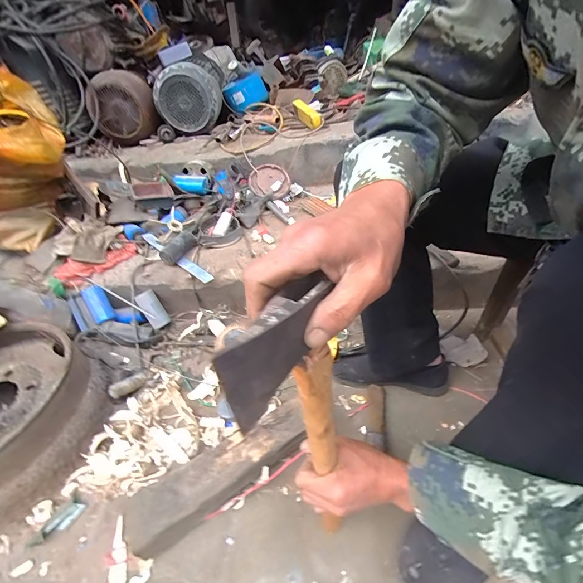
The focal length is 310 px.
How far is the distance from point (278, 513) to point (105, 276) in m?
0.771

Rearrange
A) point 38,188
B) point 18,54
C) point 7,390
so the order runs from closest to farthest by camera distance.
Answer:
point 7,390 → point 38,188 → point 18,54

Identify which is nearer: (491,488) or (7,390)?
(491,488)

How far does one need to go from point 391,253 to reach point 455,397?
23.42 inches

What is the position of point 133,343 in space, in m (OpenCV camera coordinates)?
(-0.431, 0.142, 0.859)

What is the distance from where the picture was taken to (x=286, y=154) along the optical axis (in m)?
1.167

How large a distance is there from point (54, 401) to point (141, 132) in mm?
1209

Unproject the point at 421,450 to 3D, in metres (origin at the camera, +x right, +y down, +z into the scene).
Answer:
(0.143, 0.174, 0.346)

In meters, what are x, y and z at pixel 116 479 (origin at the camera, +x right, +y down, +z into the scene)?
(-0.336, 0.362, 0.606)

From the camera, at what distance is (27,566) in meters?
0.523

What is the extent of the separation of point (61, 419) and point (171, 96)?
4.088ft

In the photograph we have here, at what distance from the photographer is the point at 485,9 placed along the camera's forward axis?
0.247 meters

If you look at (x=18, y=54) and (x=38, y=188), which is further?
(x=18, y=54)

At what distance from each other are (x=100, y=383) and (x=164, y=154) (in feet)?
3.057

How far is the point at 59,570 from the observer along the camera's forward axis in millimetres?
515

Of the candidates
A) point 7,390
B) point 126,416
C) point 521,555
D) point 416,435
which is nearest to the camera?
point 521,555

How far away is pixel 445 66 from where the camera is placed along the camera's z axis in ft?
0.960

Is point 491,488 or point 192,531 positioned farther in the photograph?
point 192,531

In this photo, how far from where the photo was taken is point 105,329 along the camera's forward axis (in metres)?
0.839

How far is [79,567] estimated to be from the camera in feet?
1.692

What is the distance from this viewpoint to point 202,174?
3.872ft

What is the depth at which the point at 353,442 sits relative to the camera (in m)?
0.408

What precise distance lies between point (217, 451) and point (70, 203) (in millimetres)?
913
